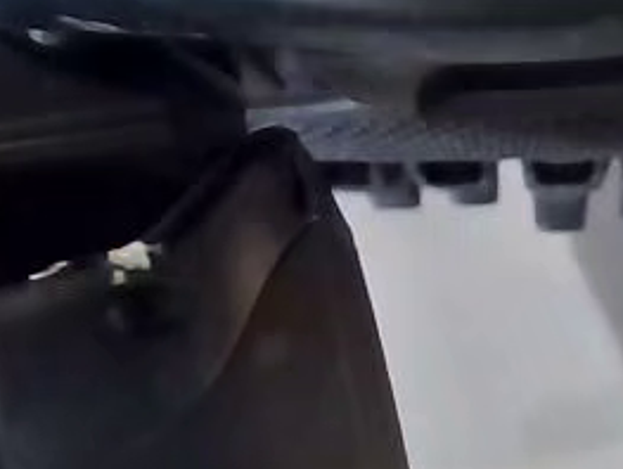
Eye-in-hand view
How far away from the viewer does pixel (126, 150) sit in mm? Number only.
Answer:
71
Distance of pixel (557, 76) from the lens in mm? Number only.
Answer:
71
Guess how far pixel (133, 112) is from the lens. [mm] Number only.
Answer:
70
